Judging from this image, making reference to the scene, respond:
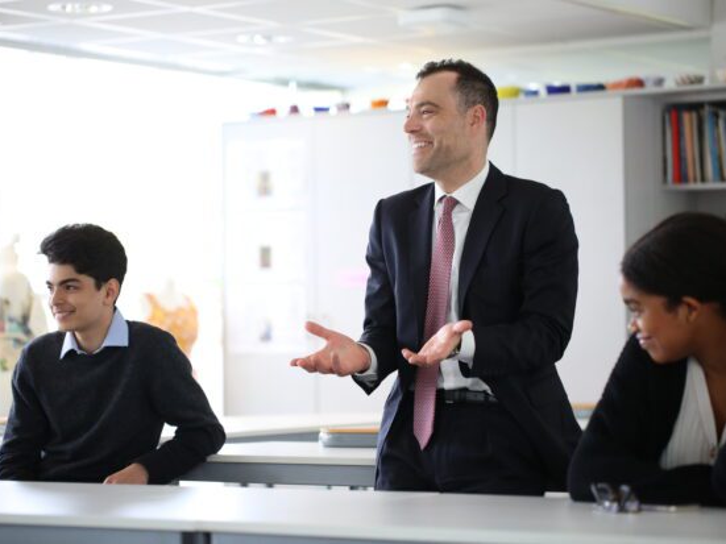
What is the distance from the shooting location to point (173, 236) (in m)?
8.93

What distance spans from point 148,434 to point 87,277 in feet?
1.50

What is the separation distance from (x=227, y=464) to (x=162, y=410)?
325 millimetres

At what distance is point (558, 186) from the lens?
7.68m

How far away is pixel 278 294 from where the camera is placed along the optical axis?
8.53 meters

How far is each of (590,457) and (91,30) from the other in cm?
515

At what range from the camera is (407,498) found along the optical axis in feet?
9.48

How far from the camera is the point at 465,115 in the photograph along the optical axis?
132 inches

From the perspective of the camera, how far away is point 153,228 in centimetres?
874

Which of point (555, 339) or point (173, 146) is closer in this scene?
point (555, 339)

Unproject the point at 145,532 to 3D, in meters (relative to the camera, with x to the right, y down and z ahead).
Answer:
(-0.40, 0.48, 2.69)

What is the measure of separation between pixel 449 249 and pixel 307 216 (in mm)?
5267

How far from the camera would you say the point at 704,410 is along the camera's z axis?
2.78m

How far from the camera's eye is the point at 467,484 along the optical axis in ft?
10.3

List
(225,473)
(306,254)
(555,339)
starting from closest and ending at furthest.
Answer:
(555,339) < (225,473) < (306,254)

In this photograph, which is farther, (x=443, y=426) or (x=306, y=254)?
(x=306, y=254)

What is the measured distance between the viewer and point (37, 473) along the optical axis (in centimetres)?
390

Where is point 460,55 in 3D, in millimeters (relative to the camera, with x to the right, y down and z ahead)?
(578, -1282, 8619)

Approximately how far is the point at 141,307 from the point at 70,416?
4.01 m

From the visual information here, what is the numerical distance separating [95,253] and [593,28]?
4489 mm

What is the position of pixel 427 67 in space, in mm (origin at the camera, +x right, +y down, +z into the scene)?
(152, -482, 3428)

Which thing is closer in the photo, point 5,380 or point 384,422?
point 384,422

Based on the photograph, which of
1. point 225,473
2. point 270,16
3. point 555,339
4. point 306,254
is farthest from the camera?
point 306,254
